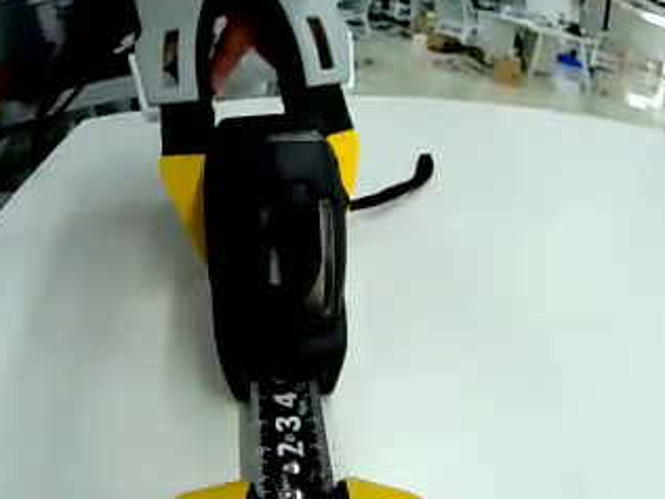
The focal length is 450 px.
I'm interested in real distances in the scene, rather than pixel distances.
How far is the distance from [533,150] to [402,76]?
346.5 centimetres

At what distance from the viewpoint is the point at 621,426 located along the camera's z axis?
14.3 cm

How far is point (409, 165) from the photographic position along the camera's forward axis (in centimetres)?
33.3

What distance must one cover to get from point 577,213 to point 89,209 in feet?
1.113

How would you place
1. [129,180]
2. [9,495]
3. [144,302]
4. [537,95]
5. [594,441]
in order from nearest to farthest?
[9,495]
[594,441]
[144,302]
[129,180]
[537,95]

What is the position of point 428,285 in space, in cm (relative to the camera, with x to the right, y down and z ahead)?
(4.7, 1.7, 21.3)

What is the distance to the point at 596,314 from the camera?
19.9 cm

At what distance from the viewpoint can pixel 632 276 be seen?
0.750 ft

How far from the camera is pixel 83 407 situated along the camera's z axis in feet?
0.461

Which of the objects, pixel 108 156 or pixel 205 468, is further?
pixel 108 156

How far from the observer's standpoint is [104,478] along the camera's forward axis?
118 millimetres

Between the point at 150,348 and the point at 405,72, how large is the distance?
3915mm

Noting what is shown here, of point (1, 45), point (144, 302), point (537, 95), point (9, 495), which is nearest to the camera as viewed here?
point (9, 495)

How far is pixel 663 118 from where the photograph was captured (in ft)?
11.304

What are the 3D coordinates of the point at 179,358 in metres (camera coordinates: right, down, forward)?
(-0.060, 0.044, 0.166)

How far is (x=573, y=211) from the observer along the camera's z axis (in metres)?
0.291

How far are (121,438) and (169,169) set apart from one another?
107 mm

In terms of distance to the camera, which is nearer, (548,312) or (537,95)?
(548,312)

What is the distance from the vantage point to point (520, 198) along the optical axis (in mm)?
298

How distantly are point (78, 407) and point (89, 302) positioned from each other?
6.4 cm

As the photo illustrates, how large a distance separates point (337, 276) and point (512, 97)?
12.258 ft

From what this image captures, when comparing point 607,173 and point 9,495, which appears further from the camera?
point 607,173

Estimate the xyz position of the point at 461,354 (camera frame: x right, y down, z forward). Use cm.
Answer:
(5.4, 4.3, 17.7)
